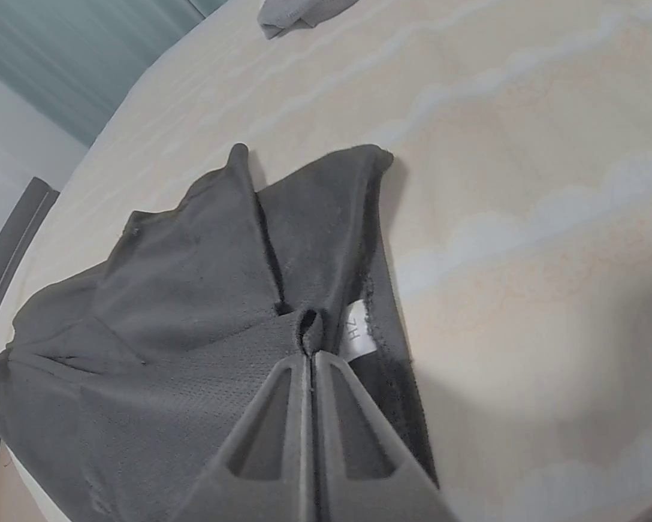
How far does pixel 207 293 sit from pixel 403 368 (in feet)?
0.318

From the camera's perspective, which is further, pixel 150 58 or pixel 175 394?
pixel 150 58

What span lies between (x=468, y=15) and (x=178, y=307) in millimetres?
240

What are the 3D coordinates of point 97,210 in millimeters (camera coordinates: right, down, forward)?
(-330, -61, 379)

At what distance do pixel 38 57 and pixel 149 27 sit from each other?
909 mm

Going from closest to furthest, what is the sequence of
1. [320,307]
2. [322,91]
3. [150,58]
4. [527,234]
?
1. [527,234]
2. [320,307]
3. [322,91]
4. [150,58]

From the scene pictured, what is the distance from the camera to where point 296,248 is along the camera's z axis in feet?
0.437

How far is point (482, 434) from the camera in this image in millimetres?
78

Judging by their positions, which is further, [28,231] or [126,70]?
[28,231]

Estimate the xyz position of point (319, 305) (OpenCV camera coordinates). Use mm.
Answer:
(-2, 16, 115)

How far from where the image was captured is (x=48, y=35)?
110.2cm

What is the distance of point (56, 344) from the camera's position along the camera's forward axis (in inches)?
8.56

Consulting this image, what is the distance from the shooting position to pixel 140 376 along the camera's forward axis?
14.4 centimetres

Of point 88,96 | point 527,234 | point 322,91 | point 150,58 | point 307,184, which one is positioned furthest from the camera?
point 88,96

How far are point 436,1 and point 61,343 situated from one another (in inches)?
15.93

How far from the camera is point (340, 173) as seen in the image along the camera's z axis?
0.127m

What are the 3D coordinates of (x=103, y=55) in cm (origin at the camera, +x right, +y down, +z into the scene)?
(-132.7, -116.4, 130.1)

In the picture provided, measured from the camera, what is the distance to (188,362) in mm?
133

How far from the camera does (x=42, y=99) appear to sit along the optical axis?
150.2 centimetres

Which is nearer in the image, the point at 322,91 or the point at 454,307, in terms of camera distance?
the point at 454,307

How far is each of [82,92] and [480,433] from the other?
2477 millimetres

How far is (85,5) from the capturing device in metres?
1.004

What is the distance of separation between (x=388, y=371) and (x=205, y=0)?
173.4 cm
